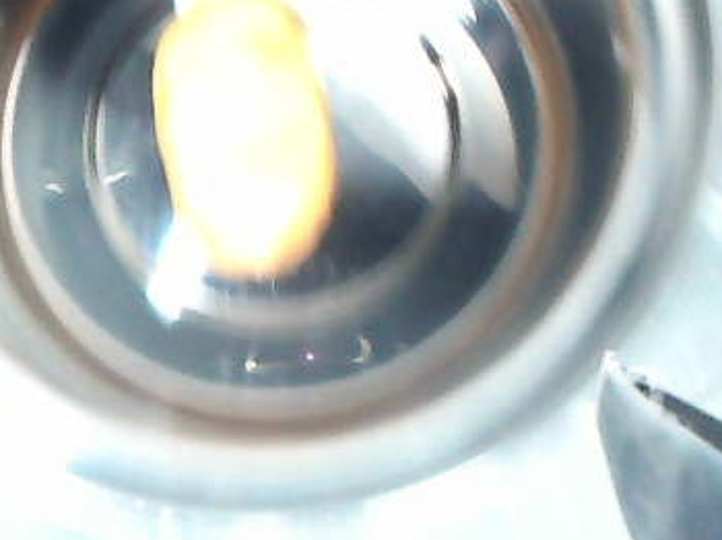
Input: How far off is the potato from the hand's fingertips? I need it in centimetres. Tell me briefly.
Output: Looks like 13.4 cm.
